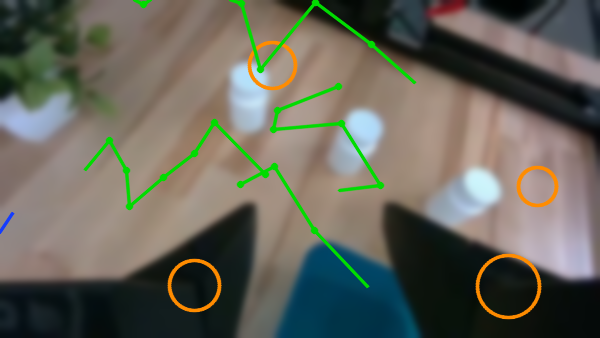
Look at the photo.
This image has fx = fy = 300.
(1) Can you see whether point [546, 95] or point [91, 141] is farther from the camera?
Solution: Point [546, 95]
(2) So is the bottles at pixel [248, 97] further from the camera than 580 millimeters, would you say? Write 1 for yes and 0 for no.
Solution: 0
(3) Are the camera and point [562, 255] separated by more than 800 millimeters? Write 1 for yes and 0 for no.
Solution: 0
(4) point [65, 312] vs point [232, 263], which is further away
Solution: Point [232, 263]
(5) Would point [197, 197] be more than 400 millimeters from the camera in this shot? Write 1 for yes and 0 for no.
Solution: 0
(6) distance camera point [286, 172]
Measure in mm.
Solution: 329 millimeters
